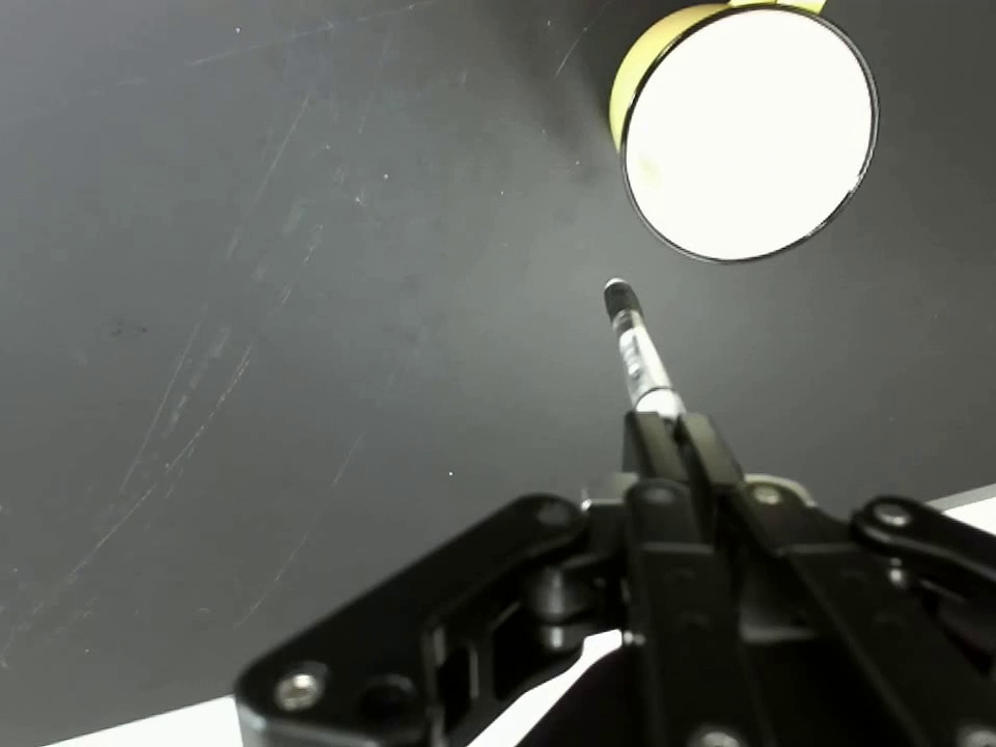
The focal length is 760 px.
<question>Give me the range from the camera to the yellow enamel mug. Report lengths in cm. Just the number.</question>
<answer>28</answer>
